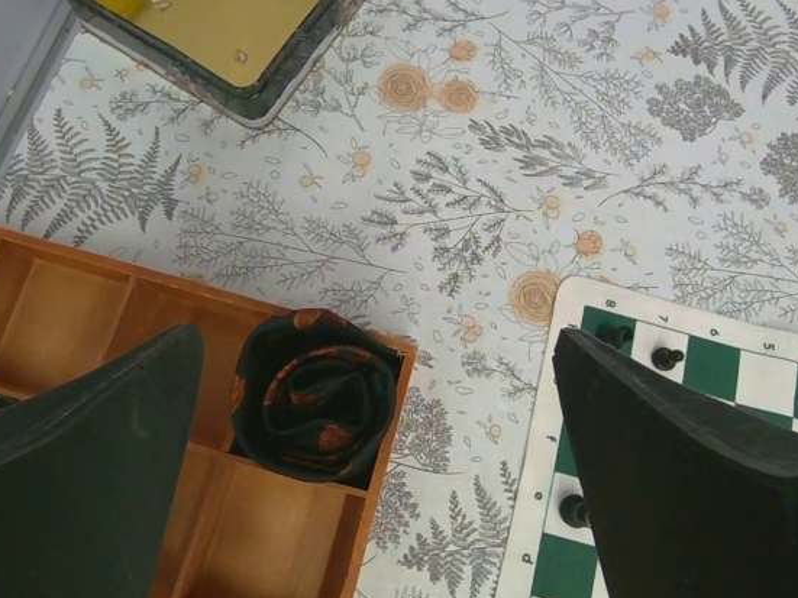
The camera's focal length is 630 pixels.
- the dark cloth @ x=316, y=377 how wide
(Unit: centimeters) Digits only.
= 8.6
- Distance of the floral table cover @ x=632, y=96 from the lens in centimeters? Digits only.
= 47.0
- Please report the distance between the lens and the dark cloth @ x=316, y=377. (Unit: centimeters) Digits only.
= 34.8
